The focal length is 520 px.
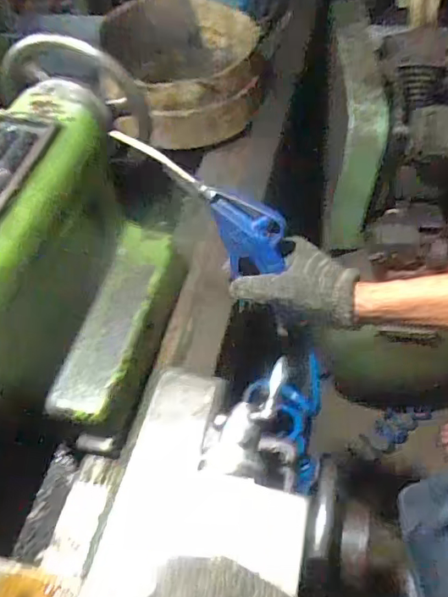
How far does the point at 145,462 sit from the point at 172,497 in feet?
0.16

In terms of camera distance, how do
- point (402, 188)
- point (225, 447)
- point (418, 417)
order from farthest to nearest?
point (418, 417) → point (402, 188) → point (225, 447)

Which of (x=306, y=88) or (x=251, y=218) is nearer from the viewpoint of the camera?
(x=251, y=218)

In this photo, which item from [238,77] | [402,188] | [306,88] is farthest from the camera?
[402,188]

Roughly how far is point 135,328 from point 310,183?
0.62 metres

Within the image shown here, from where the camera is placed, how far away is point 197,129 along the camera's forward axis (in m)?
0.95

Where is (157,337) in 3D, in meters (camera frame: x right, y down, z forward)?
(-0.089, 0.053, 0.687)

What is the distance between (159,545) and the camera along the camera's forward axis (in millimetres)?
538

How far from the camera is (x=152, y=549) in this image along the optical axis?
1.754 ft

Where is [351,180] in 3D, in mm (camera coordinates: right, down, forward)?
(276, -253, 1128)

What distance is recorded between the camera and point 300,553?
0.43 m

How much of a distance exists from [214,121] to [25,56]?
1.252 ft

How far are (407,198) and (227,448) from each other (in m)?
0.94

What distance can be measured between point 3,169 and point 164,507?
39.3 cm

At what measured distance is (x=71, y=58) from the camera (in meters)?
0.63

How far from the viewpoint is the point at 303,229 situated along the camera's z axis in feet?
3.97

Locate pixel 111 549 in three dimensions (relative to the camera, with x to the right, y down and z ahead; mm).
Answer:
(-118, 262, 525)

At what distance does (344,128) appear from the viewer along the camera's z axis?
3.534 ft

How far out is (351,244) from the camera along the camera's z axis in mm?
1246

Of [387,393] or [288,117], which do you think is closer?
[288,117]

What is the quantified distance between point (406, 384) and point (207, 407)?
95.6cm

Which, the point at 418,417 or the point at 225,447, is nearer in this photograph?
the point at 225,447

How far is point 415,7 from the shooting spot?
1.76 meters
